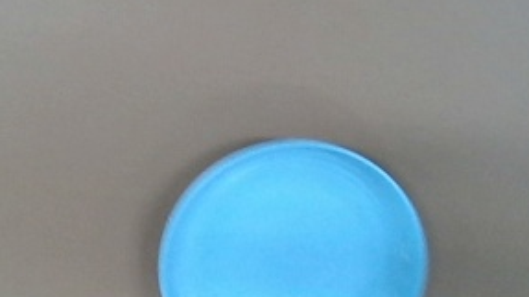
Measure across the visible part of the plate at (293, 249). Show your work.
Actual size ≈ 20.2 cm
Opposite edges: (159, 265), (426, 265)
Size in the image = 426 - 159 = 267 px
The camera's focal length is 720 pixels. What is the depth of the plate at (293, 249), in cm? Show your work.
Distance from the camera = focal length · actual size / size in the image = 720 · 20.2 / 267 = 54.5 cm
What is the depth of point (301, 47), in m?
0.519
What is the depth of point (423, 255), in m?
0.532
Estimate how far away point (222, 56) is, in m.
0.522
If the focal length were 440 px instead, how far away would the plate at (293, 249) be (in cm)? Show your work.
Distance from the camera = focal length · actual size / size in the image = 440 · 20.2 / 267 = 33.3 cm
